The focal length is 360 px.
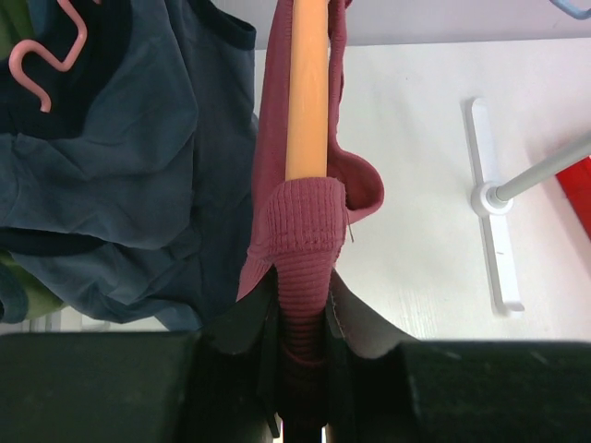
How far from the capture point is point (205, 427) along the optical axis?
0.041 meters

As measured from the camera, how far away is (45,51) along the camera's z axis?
0.608 feet

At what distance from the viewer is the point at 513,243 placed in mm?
582

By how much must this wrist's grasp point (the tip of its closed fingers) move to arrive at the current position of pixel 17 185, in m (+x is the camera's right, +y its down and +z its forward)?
(-0.138, -0.037, 0.023)

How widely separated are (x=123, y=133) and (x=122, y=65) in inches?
1.79

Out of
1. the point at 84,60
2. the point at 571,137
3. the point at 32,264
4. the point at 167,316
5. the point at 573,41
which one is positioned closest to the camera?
the point at 84,60

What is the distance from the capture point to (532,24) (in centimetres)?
66.5

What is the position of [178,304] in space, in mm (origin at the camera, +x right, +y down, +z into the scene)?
(-158, 107, 469)

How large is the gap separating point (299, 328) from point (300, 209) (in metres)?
0.033

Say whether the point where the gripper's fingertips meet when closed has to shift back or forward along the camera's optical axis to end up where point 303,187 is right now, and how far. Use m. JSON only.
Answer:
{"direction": "back", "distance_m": 0.049}

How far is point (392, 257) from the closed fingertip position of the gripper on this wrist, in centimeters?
43.7

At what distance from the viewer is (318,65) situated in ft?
0.360

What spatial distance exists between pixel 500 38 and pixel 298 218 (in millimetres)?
789

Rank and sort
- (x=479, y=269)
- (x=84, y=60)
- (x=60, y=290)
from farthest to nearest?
(x=479, y=269), (x=60, y=290), (x=84, y=60)

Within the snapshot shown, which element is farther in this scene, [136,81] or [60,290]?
[60,290]

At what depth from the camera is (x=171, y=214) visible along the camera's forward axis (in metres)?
0.338

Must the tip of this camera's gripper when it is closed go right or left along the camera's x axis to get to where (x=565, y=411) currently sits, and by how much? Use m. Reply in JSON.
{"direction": "right", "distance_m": 0.021}

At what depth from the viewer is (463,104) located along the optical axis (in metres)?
0.642

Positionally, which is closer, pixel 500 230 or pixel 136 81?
pixel 136 81

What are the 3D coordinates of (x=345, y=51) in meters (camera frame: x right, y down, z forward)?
(0.083, -0.310, 0.650)

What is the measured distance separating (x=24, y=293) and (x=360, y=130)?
50.6 cm

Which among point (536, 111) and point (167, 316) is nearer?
point (167, 316)

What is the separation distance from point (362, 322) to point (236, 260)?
437 millimetres

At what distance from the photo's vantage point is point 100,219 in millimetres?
236

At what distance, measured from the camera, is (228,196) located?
489 millimetres

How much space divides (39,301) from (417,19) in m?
0.682

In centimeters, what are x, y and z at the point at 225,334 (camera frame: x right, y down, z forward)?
(-1.5, 2.3, 7.5)
